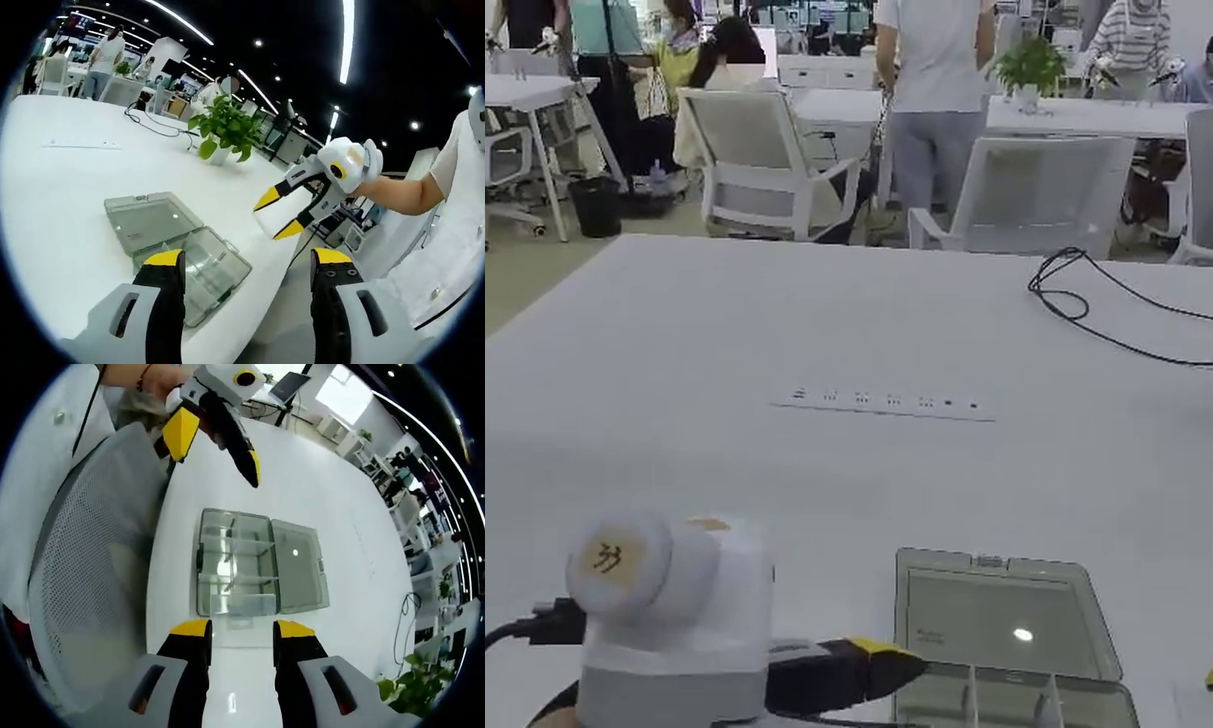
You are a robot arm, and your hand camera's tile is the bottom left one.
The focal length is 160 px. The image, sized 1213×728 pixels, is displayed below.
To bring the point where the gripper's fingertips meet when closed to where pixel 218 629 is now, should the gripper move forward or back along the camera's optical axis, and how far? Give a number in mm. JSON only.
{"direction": "forward", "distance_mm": 97}

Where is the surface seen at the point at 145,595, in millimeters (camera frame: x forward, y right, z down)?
(220, -159, 76)

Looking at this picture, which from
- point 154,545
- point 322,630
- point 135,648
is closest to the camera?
point 135,648

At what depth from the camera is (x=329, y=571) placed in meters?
0.333

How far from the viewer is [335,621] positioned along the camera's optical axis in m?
0.286

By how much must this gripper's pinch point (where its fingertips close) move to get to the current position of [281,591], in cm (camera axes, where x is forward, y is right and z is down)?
(12.3, 5.8, 0.6)

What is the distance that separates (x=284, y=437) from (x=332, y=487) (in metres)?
0.320

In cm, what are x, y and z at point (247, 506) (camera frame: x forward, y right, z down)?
(33.3, 0.9, -9.0)

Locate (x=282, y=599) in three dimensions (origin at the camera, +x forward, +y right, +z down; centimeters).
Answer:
(24.1, 6.2, 8.0)

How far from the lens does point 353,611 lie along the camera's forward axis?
0.312m

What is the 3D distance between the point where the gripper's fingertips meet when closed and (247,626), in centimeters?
8.3

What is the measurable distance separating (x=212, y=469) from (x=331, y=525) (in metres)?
0.352

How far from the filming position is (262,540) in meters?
0.290

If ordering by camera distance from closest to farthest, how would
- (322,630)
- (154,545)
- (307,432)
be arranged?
(154,545) < (322,630) < (307,432)

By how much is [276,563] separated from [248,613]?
9.1 centimetres

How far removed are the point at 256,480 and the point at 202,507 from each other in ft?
0.460

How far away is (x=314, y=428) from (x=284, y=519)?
16.577ft

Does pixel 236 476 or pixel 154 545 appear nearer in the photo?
pixel 154 545

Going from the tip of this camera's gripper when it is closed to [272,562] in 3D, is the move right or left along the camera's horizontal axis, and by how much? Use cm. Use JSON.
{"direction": "right", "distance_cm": 4.4}

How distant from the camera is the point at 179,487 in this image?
11.97 inches

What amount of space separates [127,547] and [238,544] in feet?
0.602

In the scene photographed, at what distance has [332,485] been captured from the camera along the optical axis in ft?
1.663

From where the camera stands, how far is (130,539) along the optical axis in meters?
0.219

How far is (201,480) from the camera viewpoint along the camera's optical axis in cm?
32.8

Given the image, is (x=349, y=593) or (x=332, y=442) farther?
(x=332, y=442)

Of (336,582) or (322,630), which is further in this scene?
(336,582)

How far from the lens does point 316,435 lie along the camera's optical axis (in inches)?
118.78
